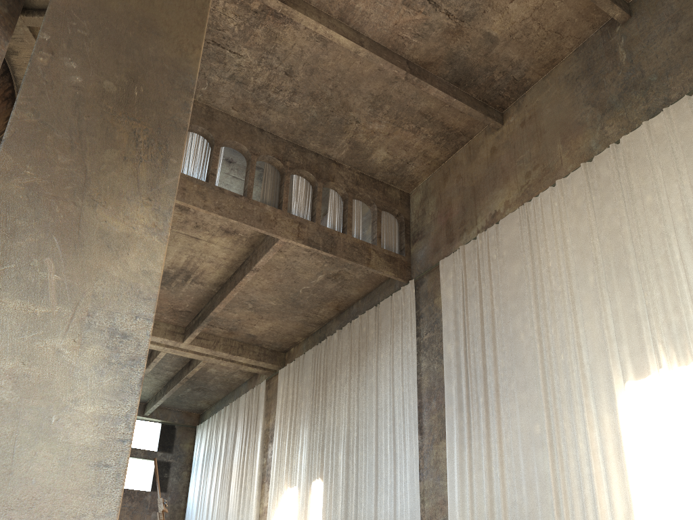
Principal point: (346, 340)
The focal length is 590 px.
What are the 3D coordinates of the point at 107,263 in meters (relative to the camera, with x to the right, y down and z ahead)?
(-1.52, -0.49, 3.79)

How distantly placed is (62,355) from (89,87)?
1.98 metres

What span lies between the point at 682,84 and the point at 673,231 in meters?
2.59

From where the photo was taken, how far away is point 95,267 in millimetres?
3741

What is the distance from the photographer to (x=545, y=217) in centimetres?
1126

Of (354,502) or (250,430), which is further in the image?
(250,430)

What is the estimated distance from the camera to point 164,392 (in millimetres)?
24213

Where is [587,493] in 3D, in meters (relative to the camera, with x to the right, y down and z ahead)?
(3.66, 2.34, 9.06)

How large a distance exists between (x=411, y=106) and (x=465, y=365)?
5975mm

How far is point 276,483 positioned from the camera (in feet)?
61.6

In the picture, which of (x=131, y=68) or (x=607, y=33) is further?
(x=607, y=33)

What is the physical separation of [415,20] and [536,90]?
3084 mm

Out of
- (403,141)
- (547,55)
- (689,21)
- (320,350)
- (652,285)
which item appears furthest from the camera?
(320,350)

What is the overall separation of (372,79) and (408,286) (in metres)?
4.83

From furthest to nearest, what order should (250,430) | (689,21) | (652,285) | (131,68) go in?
(250,430)
(689,21)
(652,285)
(131,68)

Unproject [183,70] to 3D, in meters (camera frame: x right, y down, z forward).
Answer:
(-1.28, -2.10, 4.64)

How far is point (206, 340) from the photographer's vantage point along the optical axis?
1958 centimetres

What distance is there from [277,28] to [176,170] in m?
8.83

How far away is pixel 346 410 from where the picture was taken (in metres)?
15.9

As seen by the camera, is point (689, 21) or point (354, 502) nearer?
point (689, 21)

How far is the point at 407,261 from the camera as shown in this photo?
1523cm

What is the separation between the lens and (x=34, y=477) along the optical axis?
10.4 ft

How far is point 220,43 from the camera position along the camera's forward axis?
1202cm
